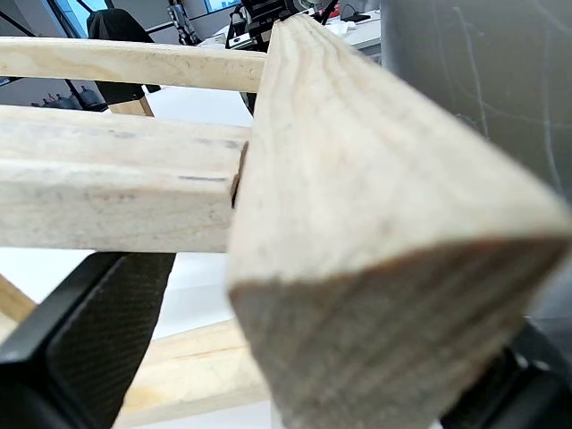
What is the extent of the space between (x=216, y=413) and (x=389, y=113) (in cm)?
14.6

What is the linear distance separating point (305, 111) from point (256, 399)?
133 mm

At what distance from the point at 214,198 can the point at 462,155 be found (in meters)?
0.044

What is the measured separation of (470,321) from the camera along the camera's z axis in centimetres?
3.9

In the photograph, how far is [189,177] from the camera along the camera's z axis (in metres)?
0.053

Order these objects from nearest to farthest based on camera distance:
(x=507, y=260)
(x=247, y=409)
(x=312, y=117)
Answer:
(x=507, y=260) → (x=312, y=117) → (x=247, y=409)

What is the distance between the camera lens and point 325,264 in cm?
3.6

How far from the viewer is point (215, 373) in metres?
0.140

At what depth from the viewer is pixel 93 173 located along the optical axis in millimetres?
52

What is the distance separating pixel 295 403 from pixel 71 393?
1.56 inches

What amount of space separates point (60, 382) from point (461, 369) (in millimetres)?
66

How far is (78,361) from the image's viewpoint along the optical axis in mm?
50

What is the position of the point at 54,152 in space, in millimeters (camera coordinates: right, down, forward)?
(-48, -16, 56)

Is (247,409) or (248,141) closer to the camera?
(248,141)

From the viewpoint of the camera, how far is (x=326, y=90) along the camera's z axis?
0.221 ft

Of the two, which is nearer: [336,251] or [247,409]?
[336,251]

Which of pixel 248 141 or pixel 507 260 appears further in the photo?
pixel 248 141

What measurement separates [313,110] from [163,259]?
0.056 metres

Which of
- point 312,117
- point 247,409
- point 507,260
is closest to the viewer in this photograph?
point 507,260

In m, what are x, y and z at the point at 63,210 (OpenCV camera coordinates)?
(-0.045, -0.004, 0.055)

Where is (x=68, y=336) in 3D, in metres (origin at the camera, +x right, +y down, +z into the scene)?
(-0.039, 0.019, 0.048)

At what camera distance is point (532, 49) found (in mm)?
70

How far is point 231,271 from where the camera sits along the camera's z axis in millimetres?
43
